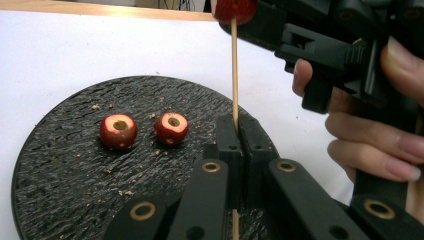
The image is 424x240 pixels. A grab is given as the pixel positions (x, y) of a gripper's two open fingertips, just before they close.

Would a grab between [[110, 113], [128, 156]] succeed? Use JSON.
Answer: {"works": true}

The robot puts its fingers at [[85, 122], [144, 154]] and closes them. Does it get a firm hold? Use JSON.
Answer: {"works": true}

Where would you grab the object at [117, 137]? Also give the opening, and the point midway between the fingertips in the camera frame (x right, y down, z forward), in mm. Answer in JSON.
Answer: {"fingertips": [[100, 170], [133, 105]], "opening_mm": 71, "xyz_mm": [-78, 11, 183]}

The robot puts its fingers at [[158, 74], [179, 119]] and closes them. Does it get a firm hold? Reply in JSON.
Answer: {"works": false, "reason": "finger_hits_object"}

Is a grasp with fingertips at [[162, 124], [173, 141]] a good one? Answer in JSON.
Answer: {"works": false, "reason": "too_narrow"}

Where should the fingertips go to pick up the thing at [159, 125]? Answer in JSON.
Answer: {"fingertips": [[142, 120], [195, 142]]}

